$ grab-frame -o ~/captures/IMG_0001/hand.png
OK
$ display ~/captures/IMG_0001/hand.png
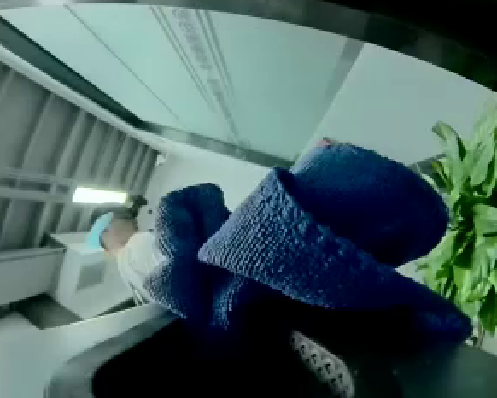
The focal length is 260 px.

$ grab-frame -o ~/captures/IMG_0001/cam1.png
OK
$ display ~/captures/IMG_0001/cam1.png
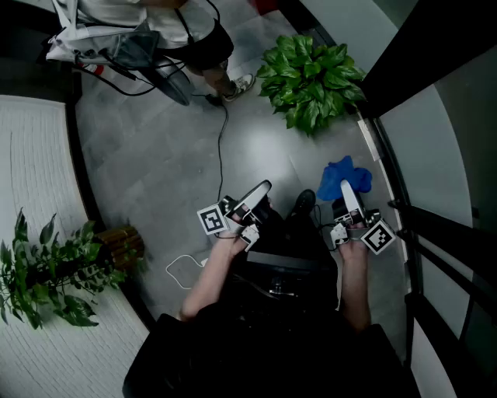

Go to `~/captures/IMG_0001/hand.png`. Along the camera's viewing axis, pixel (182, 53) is 3.2 feet out.
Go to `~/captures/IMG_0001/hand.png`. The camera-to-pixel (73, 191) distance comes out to 9.3 feet.
